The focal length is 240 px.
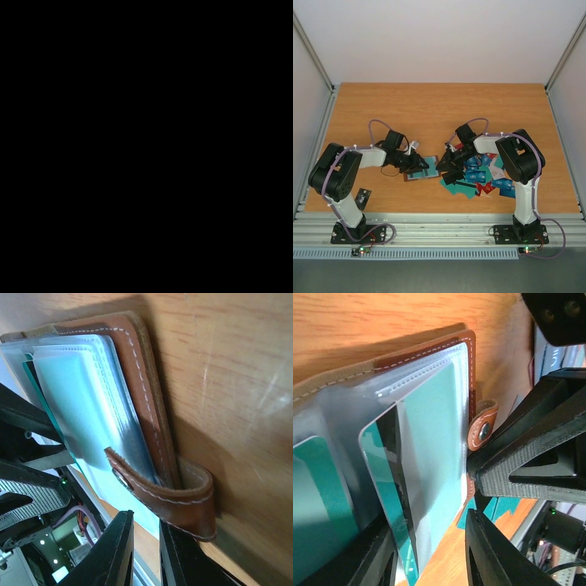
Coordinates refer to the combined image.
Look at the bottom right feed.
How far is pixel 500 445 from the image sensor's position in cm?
13.5

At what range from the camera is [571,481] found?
13.2cm

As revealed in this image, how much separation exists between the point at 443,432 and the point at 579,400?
0.070 meters

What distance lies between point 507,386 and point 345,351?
0.412ft

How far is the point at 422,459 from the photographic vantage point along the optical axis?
9.0 centimetres

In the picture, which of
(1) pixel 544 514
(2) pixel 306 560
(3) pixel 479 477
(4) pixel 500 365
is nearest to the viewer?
(2) pixel 306 560

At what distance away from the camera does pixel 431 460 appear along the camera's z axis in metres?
0.096

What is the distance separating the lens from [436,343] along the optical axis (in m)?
0.092

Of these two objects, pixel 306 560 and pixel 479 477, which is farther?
pixel 479 477

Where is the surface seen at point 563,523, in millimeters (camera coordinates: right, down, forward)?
(220, 150, 432)

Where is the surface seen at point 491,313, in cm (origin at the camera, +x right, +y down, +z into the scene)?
(2.7, -6.6, 12.4)

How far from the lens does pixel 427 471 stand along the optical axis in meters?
0.095

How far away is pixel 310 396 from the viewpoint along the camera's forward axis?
0.059 metres

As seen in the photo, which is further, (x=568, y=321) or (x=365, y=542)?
(x=568, y=321)

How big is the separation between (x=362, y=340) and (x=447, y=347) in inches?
1.44

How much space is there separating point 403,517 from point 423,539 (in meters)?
0.024

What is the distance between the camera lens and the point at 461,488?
132 millimetres

